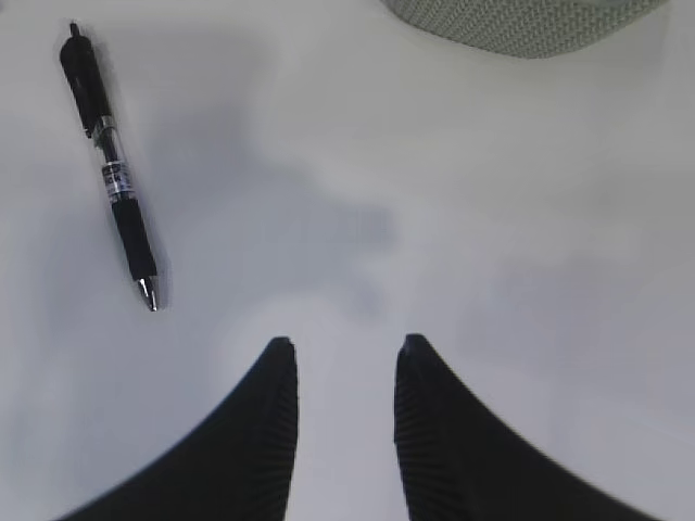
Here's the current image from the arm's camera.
(1) Please say whether the black pen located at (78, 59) lies to the right of the robot's hand. (yes/no)
Solution: No.
(2) remaining gripper advance to the black pen? Use a full sentence.
Solution: Along the gripper's pointing direction, the black pen lies ahead of the fingertips by 6.9 inches.
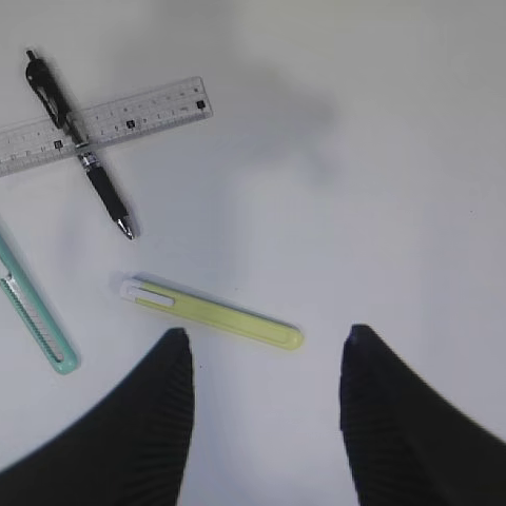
(3) Please say whether the ruler lies to the right of the robot's hand. (yes/no)
Solution: No.
(4) remaining gripper advance to the ruler? Use a full sentence.
Solution: Along the gripper's pointing direction, the ruler lies ahead of the fingertips by 9.6 inches.
